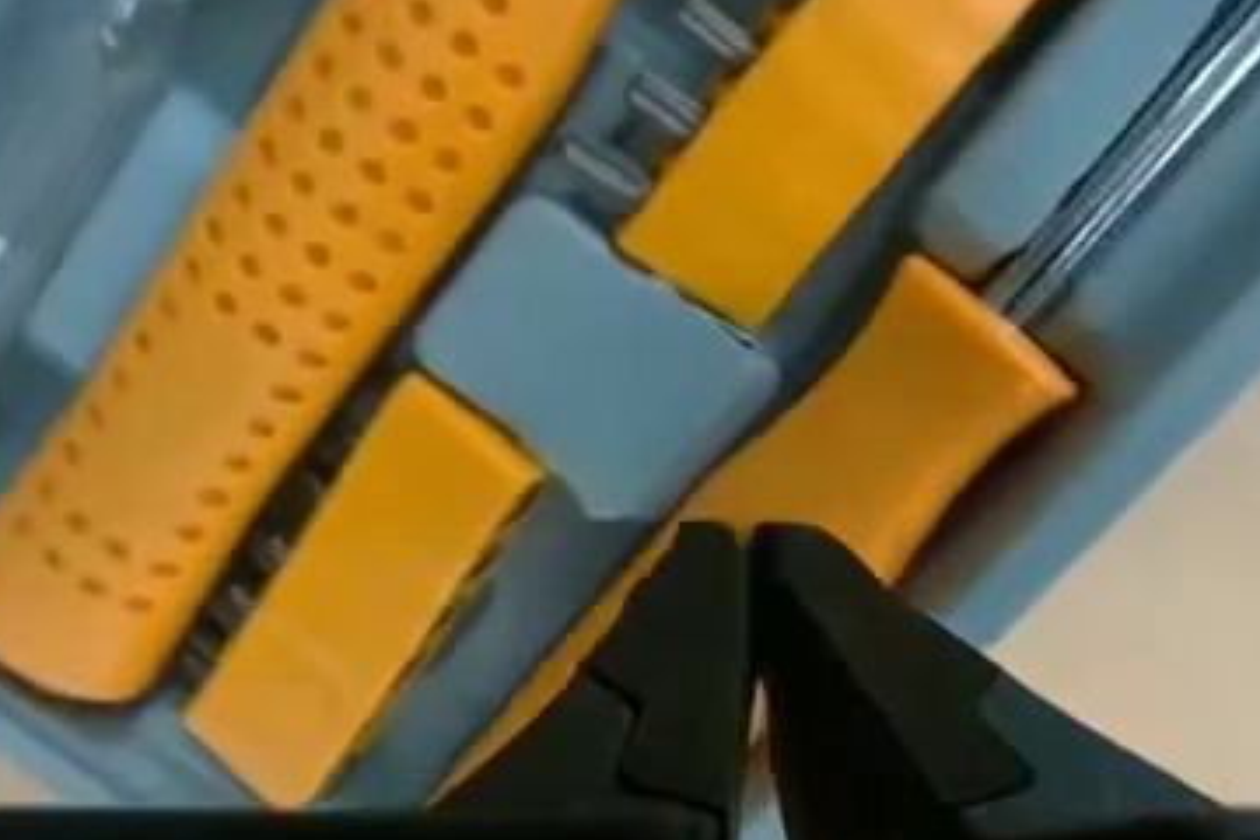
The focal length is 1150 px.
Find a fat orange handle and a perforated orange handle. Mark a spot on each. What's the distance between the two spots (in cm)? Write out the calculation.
Fat orange handle: at (939, 383), depth: about 10.6 cm
Perforated orange handle: at (425, 78), depth: about 10.1 cm
Offset across the image: about 5.4 cm
Depth offset = 10.6 - 10.1 = 0.5 cm
Total distance = sqrt(offset across the image^2 + depth offset^2) = sqrt(5.4^2 + 0.5^2) = 5.4 cm
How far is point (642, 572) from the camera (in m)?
0.116
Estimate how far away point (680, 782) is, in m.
0.061
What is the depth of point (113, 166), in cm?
11.7
